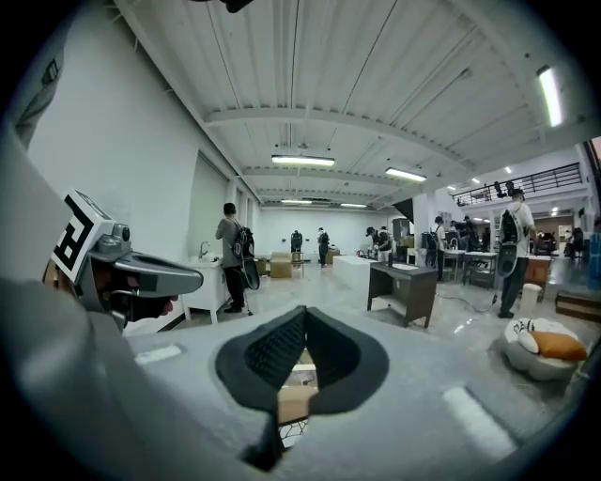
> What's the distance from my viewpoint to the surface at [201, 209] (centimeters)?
220.5cm
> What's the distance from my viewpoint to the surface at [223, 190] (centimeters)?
303.2cm
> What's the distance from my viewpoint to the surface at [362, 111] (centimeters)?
155.4cm
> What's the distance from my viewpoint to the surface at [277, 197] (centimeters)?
472.5cm
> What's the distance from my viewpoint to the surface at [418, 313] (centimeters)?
124.8cm
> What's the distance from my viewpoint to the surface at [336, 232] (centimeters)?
507.0cm
